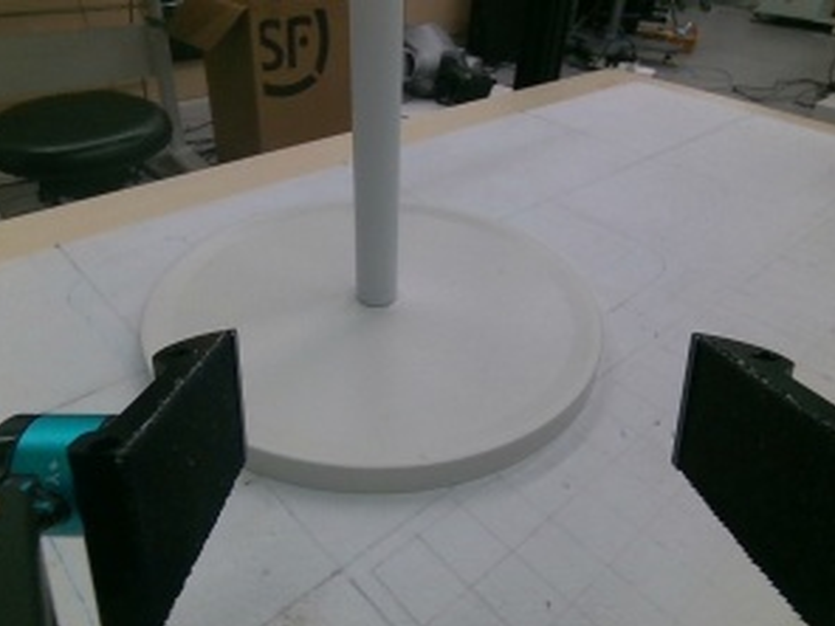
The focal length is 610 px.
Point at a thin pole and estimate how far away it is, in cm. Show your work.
Location: (376, 224)
Endpoints: (354, 153), (399, 153)
Span in pixels = 399 − 354 = 45 px
Physical span ≈ 1.8 cm
Depth = focal length × physical span ÷ span in pixels = 610 × 1.8 ÷ 45 = 24.4 cm
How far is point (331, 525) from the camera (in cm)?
20.2
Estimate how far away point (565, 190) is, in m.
0.425
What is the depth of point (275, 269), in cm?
30.7
